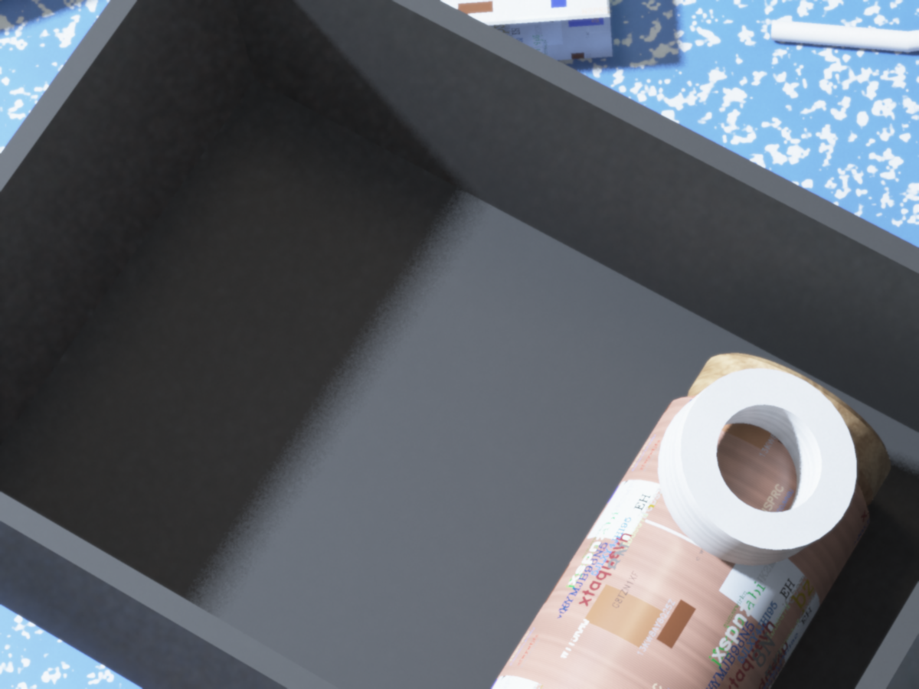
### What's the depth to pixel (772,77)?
113.3 centimetres.

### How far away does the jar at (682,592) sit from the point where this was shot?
99.2 centimetres.

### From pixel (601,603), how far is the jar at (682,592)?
2.4 centimetres.

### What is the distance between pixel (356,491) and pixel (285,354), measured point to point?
5.3 centimetres.

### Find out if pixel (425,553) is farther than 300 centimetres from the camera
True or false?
False.

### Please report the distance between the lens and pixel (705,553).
99.6 centimetres.

